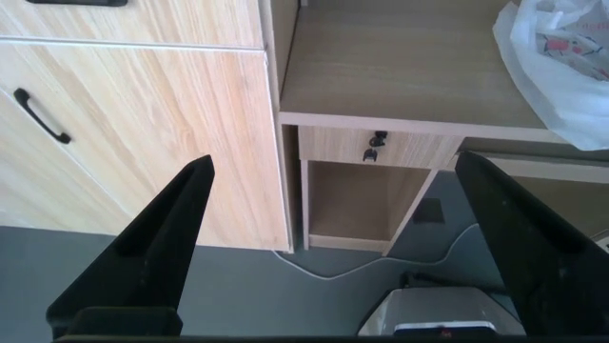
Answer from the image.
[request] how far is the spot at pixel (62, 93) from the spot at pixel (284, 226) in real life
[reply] roughly 48.0 cm
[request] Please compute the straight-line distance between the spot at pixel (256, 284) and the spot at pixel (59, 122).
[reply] roughly 63.1 cm
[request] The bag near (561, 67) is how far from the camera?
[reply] roughly 39.1 cm
